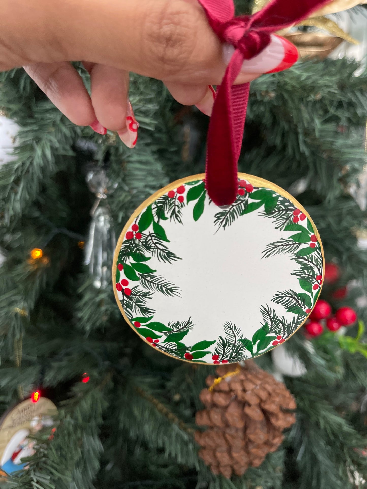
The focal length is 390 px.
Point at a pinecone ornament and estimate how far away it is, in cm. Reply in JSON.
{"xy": [242, 418], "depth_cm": 18.5}
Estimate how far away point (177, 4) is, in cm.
11.5
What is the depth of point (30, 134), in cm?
18.0
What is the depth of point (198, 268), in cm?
16.6
